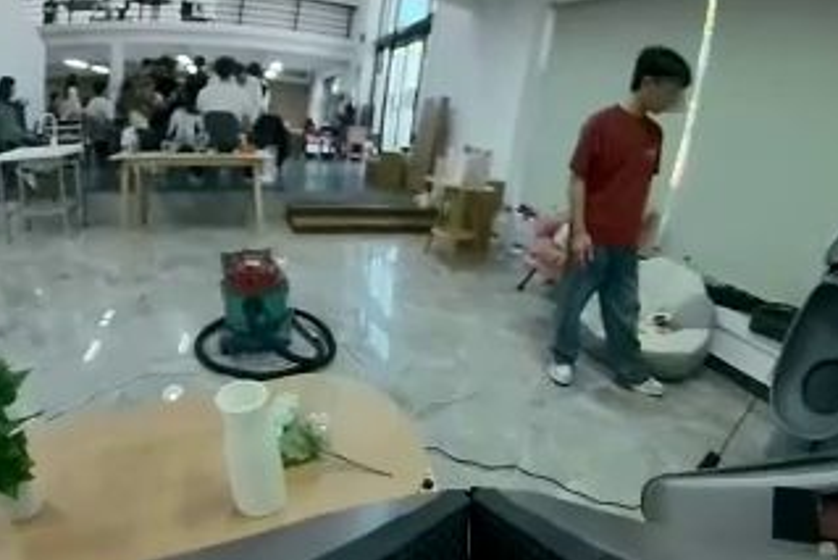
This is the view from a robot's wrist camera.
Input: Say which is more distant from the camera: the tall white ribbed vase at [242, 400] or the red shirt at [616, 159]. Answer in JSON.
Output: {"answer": "red shirt"}
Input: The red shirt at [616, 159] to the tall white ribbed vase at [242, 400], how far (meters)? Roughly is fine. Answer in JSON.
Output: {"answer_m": 1.62}
